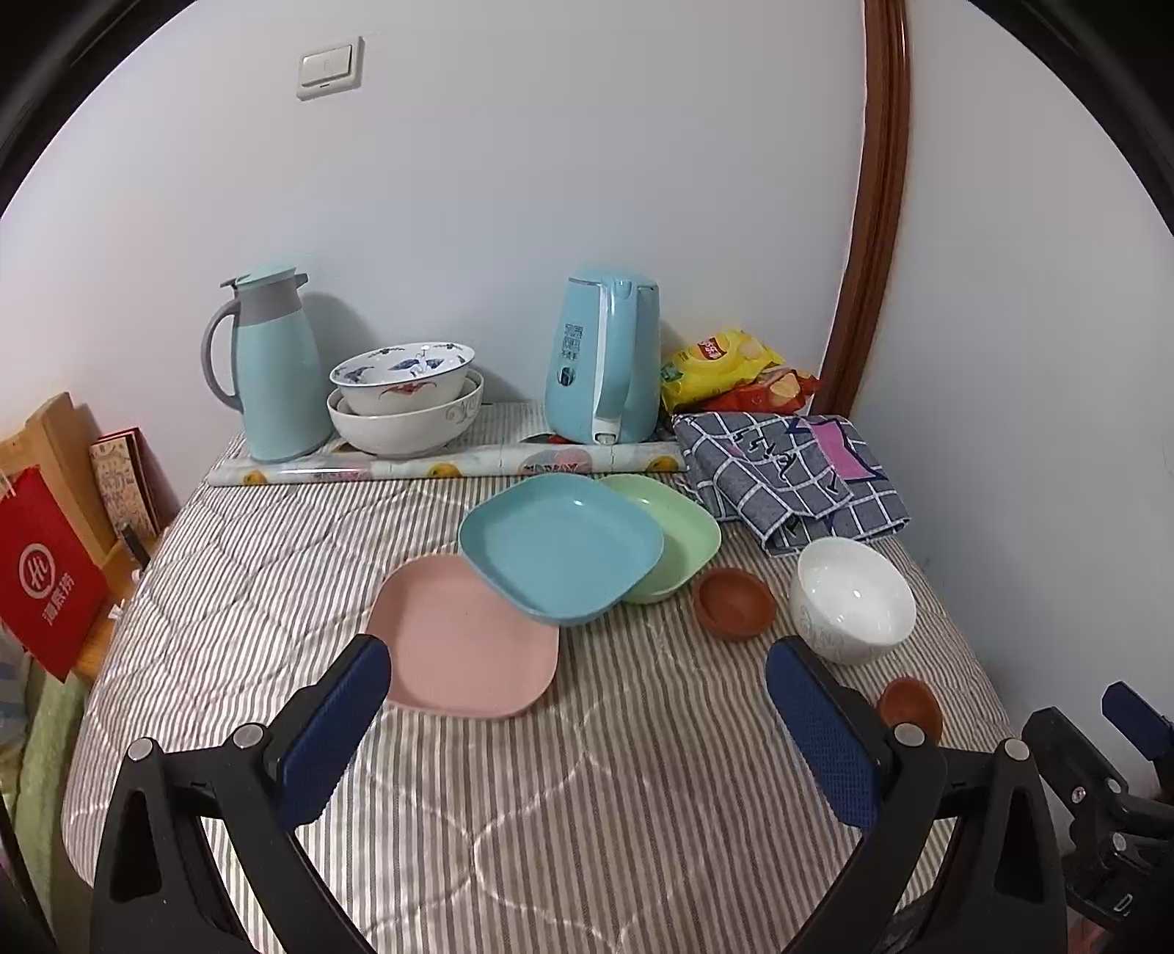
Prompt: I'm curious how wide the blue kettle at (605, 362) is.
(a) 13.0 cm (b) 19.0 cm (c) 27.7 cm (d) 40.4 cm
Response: a

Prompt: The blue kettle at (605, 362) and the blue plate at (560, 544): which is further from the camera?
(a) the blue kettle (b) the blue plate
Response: a

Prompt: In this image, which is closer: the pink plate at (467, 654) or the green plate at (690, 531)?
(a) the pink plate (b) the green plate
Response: a

